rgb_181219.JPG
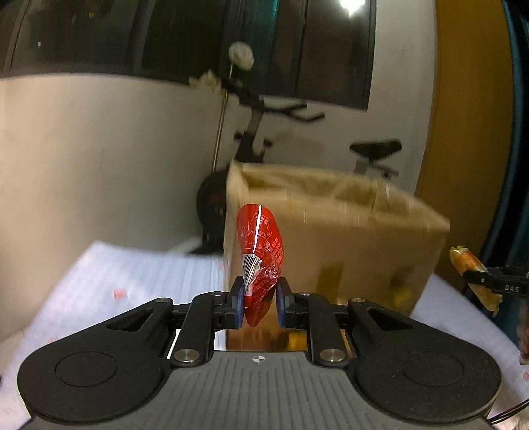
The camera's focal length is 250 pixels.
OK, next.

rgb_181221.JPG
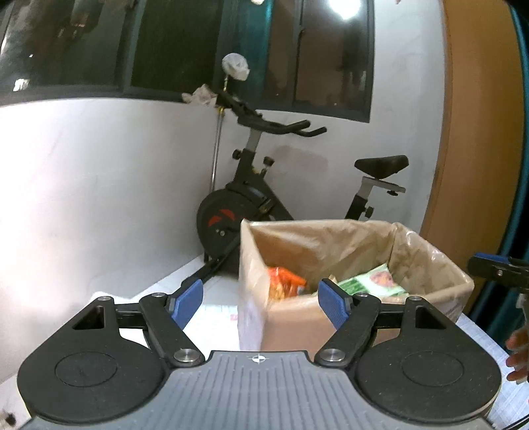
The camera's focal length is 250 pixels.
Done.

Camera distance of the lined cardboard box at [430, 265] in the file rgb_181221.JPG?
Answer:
31.0 cm
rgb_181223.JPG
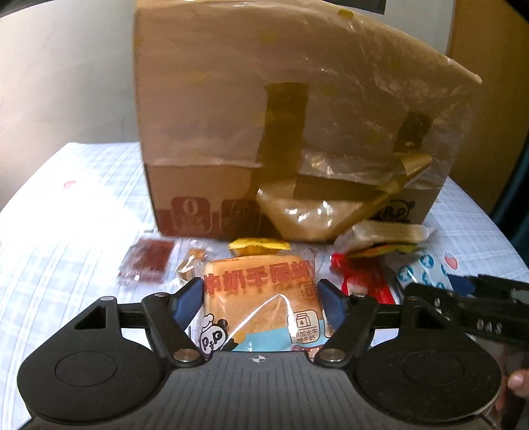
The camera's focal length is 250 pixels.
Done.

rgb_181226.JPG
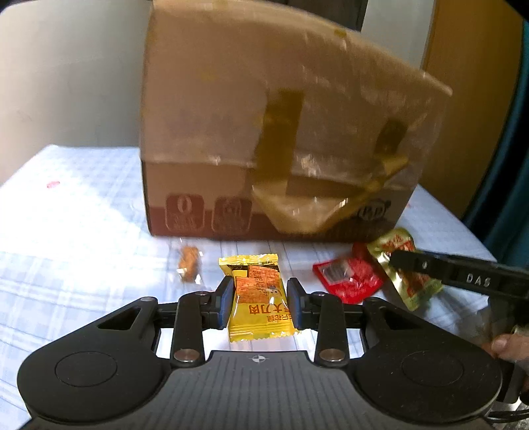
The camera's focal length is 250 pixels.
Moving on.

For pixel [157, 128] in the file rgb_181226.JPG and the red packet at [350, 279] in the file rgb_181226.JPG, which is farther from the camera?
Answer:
The red packet at [350, 279] in the file rgb_181226.JPG
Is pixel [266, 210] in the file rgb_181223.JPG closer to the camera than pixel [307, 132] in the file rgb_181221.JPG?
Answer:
Yes
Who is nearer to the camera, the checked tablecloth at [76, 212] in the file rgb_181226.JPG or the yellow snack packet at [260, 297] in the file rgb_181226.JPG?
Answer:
The yellow snack packet
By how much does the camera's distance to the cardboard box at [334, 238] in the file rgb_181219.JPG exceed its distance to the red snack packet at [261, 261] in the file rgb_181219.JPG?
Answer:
12.1 cm
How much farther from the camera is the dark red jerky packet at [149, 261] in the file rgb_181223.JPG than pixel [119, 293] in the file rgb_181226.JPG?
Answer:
4.7 cm
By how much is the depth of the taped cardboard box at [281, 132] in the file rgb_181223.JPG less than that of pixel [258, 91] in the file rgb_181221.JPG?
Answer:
128.3 cm
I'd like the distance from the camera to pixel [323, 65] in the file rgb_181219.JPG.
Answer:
125.4 cm
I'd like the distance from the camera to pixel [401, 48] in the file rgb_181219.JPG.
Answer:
92.4 cm
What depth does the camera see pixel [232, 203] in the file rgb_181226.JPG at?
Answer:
22.3 cm
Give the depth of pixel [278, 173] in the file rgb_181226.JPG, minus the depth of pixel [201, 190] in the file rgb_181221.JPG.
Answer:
-128.6 cm
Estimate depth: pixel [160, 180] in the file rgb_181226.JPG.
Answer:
19.9 cm
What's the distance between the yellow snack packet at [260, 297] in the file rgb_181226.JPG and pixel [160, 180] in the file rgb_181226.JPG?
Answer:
12.9 cm
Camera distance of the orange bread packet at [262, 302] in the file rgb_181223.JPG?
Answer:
13.6 cm
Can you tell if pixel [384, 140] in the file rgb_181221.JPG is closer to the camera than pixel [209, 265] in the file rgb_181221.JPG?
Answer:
Yes
